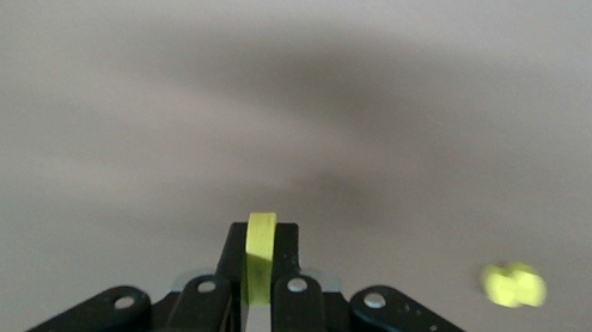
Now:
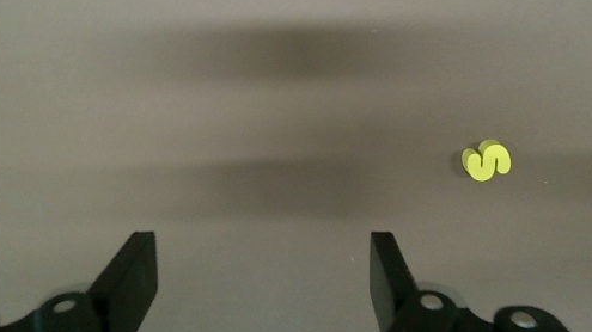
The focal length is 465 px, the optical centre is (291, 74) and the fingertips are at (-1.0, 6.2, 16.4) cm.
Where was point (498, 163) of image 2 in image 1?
[528, 293]
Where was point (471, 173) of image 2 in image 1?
[492, 293]
